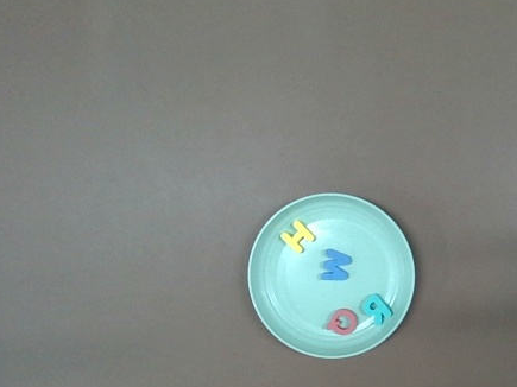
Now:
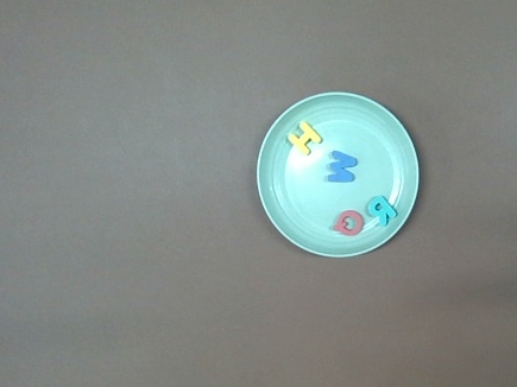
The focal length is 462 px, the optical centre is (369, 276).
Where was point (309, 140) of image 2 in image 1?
[302, 238]
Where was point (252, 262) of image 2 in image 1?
[241, 360]
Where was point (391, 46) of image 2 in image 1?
[386, 147]
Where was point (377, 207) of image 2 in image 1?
[372, 306]
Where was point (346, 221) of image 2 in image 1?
[339, 319]
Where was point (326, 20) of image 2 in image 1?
[321, 121]
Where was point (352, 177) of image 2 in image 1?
[346, 275]
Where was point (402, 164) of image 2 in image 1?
[397, 263]
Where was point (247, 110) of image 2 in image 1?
[240, 208]
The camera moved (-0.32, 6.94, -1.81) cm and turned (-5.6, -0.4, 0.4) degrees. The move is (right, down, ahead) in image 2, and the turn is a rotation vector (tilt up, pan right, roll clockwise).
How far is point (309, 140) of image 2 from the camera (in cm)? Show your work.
Match in image 1: (302, 238)
Lens distortion: small
With the camera's turn undone = (302, 238) rotated by (5.6, 0.4, -0.4) degrees = (304, 193)
Shift in y = 193 - 140 = 53 px
Pixels from centre = 193 - 276 = -83 px
Depth = (focal length * move down - pixels from centre * move ahead) / shift = (462 * 6.94 - (-83) * (-1.81)) / 53 = (3206.28 - 150.23) / 53 = 3056.05 / 53 = 57.7 cm
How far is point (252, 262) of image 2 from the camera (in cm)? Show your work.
Match in image 1: (241, 360)
Lens distortion: small
With the camera's turn undone = (241, 360) rotated by (5.6, 0.4, -0.4) degrees = (247, 315)
Shift in y = 315 - 262 = 53 px
Pixels from centre = 315 - 276 = 39 px
Depth = (focal length * move down - pixels from centre * move ahead) / shift = (462 * 6.94 - 39 * (-1.81)) / 53 = (3206.28 - (-70.59)) / 53 = 3276.87 / 53 = 61.8 cm
